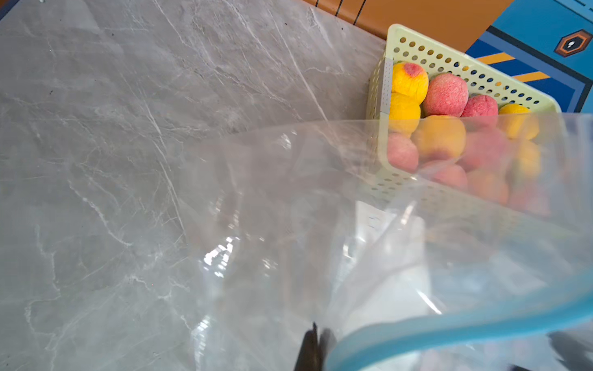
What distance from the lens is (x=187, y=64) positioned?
14.02 inches

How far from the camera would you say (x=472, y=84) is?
399 mm

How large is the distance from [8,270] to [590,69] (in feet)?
2.68

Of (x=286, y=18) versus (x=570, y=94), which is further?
(x=570, y=94)

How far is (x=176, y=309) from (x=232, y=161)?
5.99 inches

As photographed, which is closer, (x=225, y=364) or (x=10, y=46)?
(x=225, y=364)

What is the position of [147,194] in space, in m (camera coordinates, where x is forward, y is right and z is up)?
(0.294, -0.149, -0.009)

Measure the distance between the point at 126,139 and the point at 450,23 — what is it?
50.1 centimetres

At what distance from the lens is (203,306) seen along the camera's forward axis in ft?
0.88

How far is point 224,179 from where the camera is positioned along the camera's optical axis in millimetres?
316

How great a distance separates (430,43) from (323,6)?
20.9 centimetres

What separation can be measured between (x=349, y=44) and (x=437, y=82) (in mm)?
150

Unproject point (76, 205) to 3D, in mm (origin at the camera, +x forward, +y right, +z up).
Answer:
(277, -204, -18)

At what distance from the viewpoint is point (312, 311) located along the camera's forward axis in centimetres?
28.4

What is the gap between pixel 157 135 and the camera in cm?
31.7

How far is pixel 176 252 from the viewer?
0.28m

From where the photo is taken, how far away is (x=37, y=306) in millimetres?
245

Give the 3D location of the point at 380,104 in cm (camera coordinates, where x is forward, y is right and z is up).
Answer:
(30.3, 9.5, 8.5)

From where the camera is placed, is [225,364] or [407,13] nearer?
[225,364]

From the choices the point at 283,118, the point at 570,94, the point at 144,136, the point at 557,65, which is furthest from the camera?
the point at 570,94

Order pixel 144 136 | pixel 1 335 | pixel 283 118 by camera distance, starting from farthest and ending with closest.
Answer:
pixel 283 118, pixel 144 136, pixel 1 335

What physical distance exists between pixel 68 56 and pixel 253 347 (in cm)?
35.1

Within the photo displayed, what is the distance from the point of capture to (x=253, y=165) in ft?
1.08
